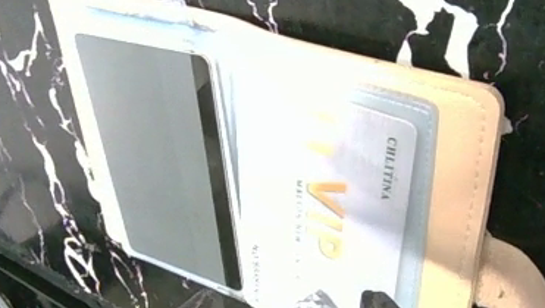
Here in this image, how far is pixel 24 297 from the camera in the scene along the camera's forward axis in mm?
399

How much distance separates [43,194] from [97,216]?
0.046 metres

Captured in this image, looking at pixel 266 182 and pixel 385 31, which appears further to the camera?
pixel 266 182

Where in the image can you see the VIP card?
[328, 223]

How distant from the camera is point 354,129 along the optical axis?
15.7 centimetres

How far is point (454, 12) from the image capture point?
0.138m

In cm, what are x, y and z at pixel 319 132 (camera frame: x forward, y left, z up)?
(16.5, -1.2, 0.5)

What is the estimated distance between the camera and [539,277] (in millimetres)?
147

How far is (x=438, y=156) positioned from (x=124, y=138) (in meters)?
0.113

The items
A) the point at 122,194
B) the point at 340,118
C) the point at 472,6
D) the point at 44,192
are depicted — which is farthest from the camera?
the point at 44,192

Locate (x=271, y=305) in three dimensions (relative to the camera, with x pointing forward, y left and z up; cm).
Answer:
(20.9, 0.0, -5.1)

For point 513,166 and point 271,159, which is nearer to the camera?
point 513,166

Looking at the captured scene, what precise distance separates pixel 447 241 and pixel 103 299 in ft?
0.763

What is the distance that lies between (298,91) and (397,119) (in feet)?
0.091

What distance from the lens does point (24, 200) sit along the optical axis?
1.129ft

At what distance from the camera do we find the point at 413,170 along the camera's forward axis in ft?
0.495

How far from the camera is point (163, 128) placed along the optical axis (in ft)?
0.666

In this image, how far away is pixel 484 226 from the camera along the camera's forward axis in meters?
0.146
